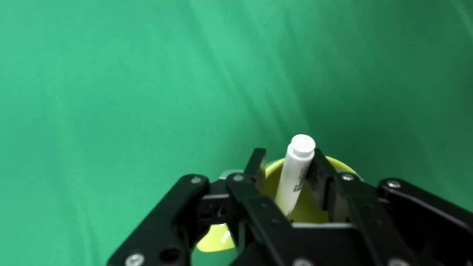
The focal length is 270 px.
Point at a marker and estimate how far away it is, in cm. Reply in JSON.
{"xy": [299, 153], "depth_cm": 14.6}
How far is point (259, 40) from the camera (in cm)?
27.7
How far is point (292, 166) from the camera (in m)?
0.15
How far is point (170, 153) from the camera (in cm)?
26.1
